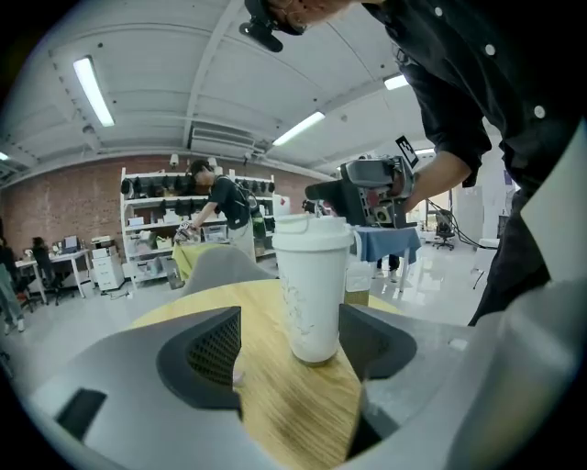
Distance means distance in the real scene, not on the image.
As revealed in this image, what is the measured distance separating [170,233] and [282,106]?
3017 mm

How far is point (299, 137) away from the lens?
2.967 meters

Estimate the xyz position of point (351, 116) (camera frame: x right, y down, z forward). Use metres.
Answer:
(1.139, -2.355, 2.161)

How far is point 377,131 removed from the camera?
8.450 feet

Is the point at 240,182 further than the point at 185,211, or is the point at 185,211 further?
the point at 240,182

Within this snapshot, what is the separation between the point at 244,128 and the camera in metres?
2.253

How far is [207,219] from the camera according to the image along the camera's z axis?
7.703 feet

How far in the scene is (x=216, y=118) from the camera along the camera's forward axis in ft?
6.391

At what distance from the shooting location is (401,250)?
49.73 inches

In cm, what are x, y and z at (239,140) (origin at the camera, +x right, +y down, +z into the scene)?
(-114.2, -197.7, 251.0)

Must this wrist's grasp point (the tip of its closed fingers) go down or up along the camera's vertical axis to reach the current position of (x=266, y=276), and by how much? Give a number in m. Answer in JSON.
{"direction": "down", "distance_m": 0.167}

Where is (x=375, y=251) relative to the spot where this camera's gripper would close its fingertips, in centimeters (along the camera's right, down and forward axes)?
(69.3, 9.5, 99.3)

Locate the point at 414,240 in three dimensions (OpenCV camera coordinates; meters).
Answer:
(1.378, 0.061, 1.320)

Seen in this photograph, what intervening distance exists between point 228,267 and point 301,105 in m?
2.754

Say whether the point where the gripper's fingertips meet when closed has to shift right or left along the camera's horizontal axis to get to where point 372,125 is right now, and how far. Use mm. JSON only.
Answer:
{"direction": "right", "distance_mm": 1718}

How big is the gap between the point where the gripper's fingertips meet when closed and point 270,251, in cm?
322.5

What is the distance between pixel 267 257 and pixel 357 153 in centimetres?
387.9

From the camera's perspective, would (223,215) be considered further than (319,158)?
No

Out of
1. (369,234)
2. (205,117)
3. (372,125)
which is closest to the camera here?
(369,234)

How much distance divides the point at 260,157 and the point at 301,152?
1266 mm

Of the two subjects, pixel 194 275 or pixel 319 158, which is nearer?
pixel 194 275

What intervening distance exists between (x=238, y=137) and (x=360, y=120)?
255.8 cm

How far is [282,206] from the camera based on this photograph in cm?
363.4

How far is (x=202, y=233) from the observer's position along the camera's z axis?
2253 mm

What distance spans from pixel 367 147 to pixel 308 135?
70.89 inches

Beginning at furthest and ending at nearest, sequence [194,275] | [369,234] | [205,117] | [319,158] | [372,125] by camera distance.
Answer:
[319,158] → [372,125] → [205,117] → [369,234] → [194,275]

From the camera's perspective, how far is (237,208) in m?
1.487
